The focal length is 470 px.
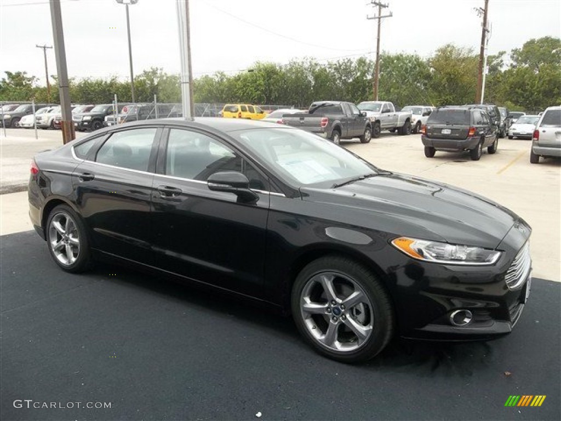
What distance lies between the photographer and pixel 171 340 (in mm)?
3328

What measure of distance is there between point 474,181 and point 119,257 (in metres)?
9.33

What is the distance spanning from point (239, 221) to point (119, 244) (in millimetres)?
1365

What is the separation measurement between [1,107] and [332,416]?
3337cm

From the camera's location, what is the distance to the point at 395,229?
2.82m

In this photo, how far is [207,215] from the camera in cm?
346

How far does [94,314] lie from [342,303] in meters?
2.04

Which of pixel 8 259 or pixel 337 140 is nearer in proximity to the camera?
pixel 8 259

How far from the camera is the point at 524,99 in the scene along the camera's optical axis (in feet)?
166

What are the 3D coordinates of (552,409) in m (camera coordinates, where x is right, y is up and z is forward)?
(1.54, -1.12, 2.64)

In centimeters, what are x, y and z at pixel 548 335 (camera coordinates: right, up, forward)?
(201, -93, 349)

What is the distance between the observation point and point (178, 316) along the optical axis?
3.71m

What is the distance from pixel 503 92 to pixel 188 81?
47854 mm

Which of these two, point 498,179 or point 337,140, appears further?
point 337,140

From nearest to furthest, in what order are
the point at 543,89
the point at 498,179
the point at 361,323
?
the point at 361,323, the point at 498,179, the point at 543,89

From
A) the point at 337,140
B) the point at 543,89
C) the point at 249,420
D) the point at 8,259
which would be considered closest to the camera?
the point at 249,420

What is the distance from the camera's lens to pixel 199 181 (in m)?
3.60

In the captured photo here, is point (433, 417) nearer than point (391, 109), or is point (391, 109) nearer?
point (433, 417)

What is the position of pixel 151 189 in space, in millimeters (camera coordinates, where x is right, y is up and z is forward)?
(-1051, 172, 3797)

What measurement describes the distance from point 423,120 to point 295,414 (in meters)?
30.1

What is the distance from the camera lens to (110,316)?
370 centimetres

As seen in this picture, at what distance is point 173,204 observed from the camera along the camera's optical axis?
3.64 metres

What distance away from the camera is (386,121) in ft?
85.1
